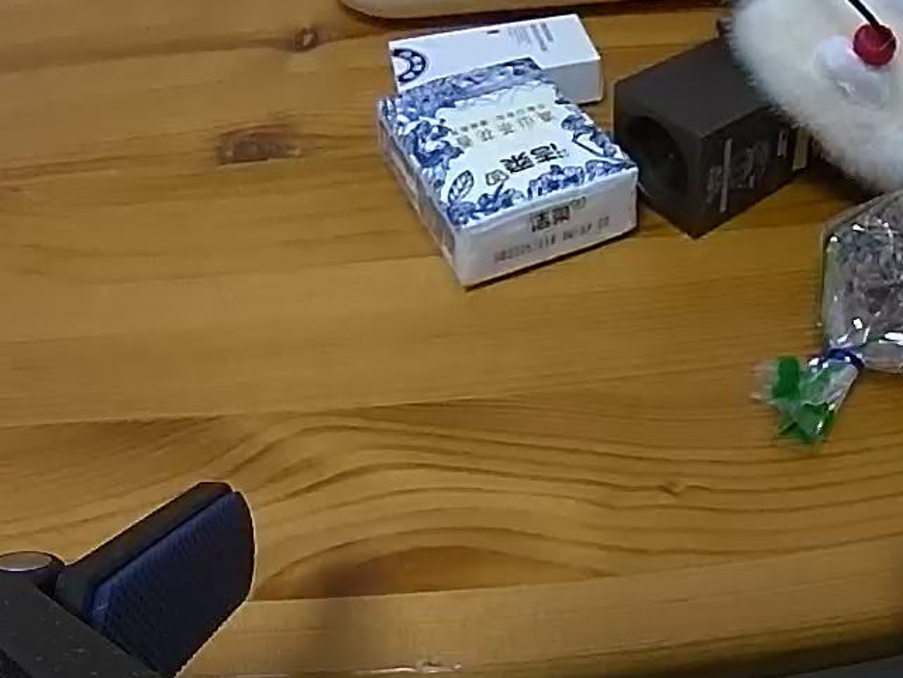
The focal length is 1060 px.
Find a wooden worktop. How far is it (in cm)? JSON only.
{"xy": [35, 305], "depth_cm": 25.1}
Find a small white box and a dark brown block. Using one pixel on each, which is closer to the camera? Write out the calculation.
Small white box: pixel (499, 51), depth ≈ 31.2 cm
Dark brown block: pixel (709, 143), depth ≈ 25.1 cm
Depths: 25.1 < 31.2
Closer: dark brown block
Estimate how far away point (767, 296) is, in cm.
25.2
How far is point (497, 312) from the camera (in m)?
0.248
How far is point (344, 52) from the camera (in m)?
0.343
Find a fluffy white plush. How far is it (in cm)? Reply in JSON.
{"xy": [892, 51], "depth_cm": 23.7}
